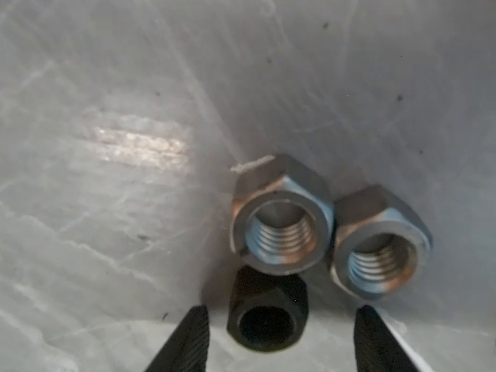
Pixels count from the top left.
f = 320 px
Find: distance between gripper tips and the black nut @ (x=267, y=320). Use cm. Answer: It's 0.7 cm.
